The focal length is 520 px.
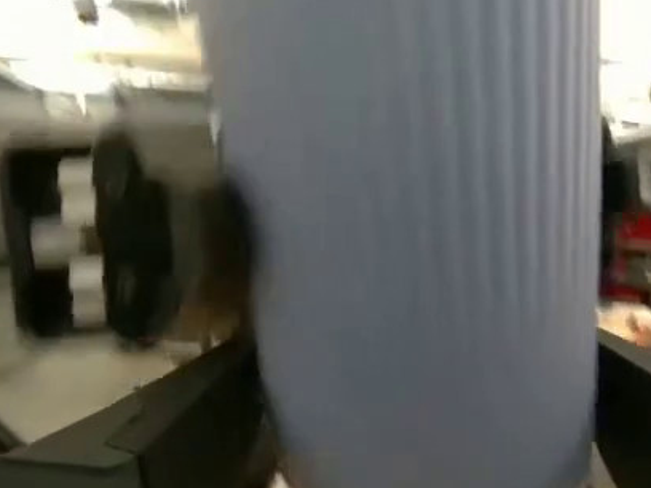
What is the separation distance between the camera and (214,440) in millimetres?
79

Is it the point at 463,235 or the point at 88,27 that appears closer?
the point at 463,235

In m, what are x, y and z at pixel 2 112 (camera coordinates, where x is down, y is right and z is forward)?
(-1.056, -2.591, 4.386)

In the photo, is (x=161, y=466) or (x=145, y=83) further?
(x=145, y=83)

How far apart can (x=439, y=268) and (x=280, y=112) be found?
0.029 metres

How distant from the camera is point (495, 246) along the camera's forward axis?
6.7cm

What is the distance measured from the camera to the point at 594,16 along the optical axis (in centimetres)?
6.7

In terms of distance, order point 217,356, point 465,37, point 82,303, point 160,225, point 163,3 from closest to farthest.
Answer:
point 465,37, point 217,356, point 160,225, point 82,303, point 163,3

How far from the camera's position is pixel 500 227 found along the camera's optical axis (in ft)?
0.217

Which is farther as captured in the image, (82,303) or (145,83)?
(145,83)

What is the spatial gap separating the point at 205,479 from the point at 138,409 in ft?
0.049

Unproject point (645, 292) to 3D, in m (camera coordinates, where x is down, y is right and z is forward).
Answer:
(0.346, 2.279, 3.466)

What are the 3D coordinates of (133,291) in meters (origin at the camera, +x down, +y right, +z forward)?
(0.011, -0.046, 0.128)

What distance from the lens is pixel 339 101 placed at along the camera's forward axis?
2.55 inches

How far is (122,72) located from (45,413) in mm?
2791

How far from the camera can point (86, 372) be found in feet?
12.080

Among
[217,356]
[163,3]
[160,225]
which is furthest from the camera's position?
[163,3]

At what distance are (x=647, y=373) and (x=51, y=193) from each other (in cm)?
15.2

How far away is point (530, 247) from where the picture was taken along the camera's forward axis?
6.8 cm

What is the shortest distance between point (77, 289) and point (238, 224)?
0.097 meters

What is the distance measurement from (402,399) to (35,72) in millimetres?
5080

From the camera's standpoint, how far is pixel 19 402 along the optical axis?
3.060 metres

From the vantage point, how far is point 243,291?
8.4 centimetres
